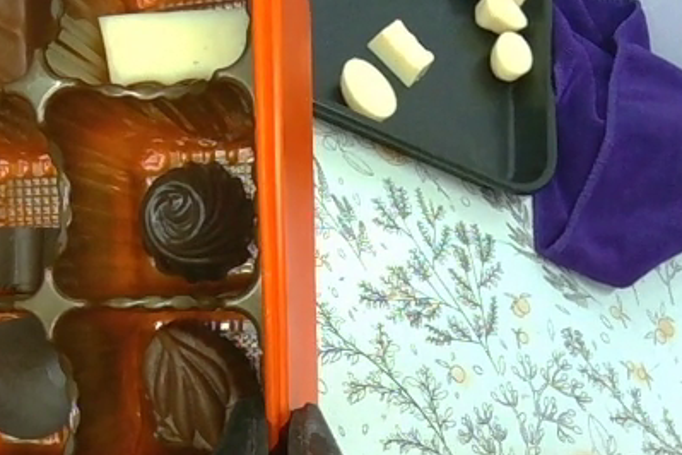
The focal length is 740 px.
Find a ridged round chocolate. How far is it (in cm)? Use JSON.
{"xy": [195, 200], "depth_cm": 16.9}
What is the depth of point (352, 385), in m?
0.357
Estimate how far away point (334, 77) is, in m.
0.424
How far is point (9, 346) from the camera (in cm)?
17.3
